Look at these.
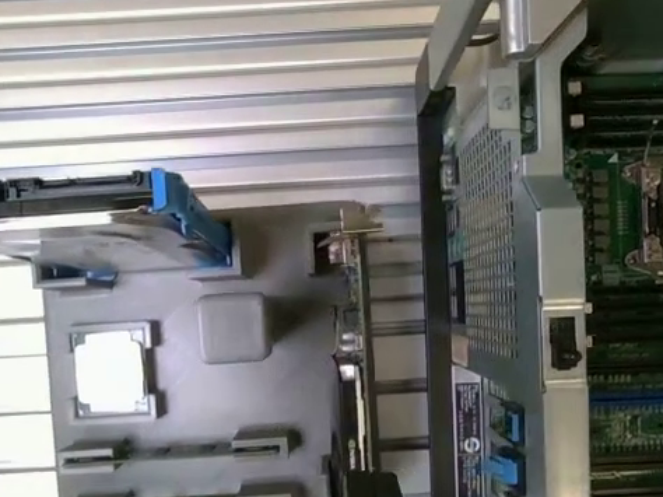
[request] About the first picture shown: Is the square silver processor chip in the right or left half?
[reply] Left
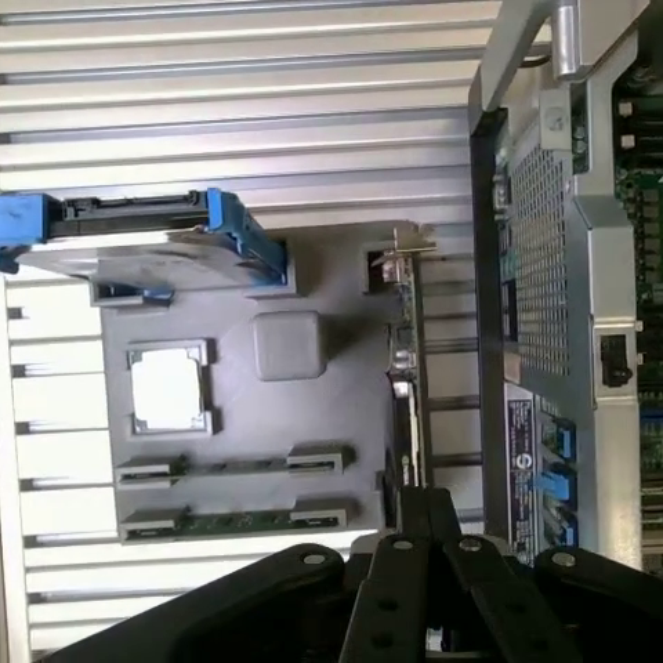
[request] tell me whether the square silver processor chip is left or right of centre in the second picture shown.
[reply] Left
